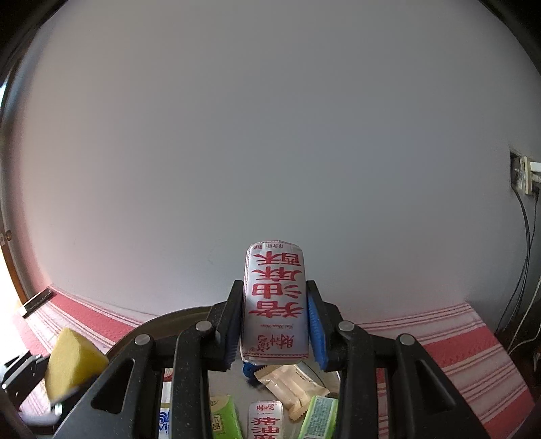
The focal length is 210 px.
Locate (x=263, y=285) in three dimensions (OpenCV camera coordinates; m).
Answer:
(-0.003, 0.027, 0.103)

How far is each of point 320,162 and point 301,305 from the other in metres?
0.171

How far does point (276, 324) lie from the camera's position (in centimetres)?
8.9

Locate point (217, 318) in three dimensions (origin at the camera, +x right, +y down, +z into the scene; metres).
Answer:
(-0.023, 0.039, 0.084)

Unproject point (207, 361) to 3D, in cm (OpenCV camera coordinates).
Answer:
(-2.3, 4.8, 6.3)

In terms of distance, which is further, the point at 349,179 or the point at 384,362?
the point at 349,179

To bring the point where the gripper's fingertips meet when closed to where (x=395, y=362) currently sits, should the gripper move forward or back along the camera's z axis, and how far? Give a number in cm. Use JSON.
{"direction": "back", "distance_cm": 7.1}

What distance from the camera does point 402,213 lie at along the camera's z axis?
0.754ft

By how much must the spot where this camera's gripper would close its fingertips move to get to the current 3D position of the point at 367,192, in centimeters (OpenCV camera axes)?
(11.5, -8.3, 9.6)

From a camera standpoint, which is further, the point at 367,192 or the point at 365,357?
the point at 367,192

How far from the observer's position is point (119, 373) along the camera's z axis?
0.152ft

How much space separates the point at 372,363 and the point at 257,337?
0.052m

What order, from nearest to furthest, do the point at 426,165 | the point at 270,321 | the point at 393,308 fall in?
the point at 270,321 → the point at 426,165 → the point at 393,308

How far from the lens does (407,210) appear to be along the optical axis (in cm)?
22.7

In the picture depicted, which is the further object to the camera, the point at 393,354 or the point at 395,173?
the point at 395,173

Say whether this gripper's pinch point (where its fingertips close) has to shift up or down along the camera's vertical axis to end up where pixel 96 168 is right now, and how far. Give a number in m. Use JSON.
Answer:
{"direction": "up", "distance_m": 0.142}

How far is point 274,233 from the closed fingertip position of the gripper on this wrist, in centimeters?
13.6

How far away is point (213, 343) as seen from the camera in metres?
0.071

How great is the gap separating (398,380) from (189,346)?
0.076m

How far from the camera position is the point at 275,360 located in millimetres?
82

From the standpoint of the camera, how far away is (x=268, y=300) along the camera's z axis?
0.097 metres

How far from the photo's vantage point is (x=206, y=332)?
0.072 metres

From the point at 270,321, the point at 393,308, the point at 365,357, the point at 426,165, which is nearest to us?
the point at 365,357

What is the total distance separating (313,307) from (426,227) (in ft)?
0.807

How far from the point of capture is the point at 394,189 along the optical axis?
8.62 inches

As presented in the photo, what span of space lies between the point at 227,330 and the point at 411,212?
0.856ft

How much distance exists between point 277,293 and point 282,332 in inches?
0.78
